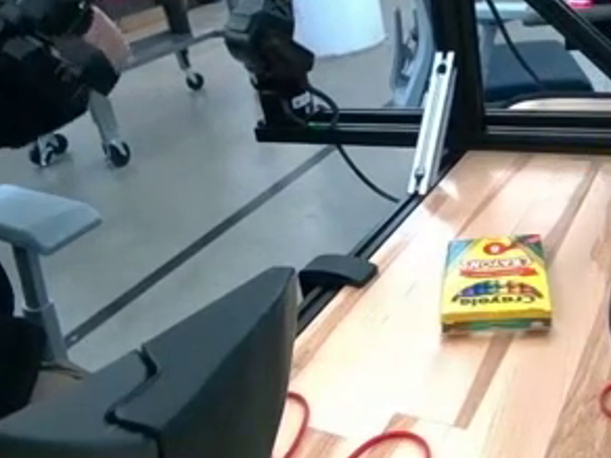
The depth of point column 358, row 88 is 3.732 meters.
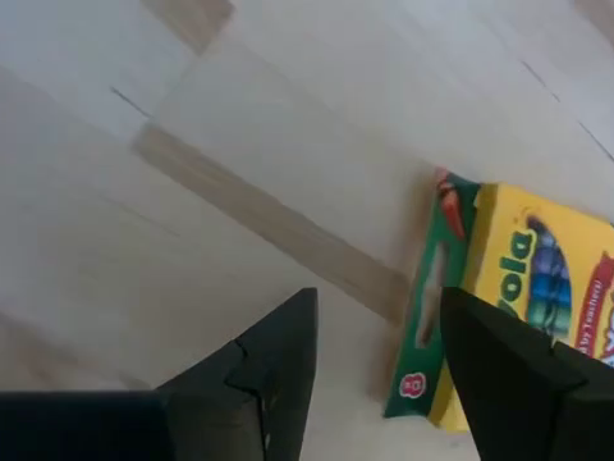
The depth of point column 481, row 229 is 0.113 meters.
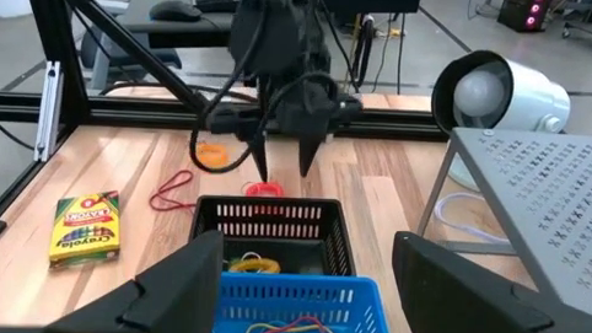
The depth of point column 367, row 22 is 1.548 meters.
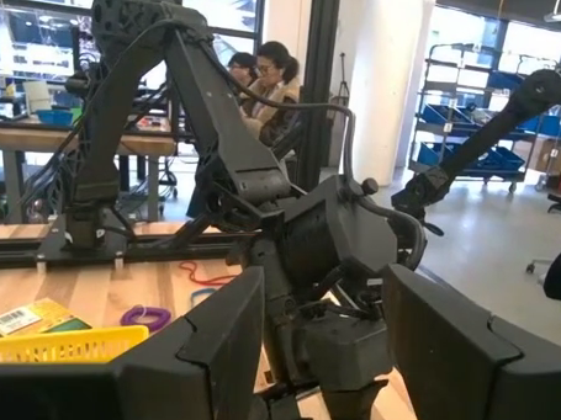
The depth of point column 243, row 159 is 0.341 meters.
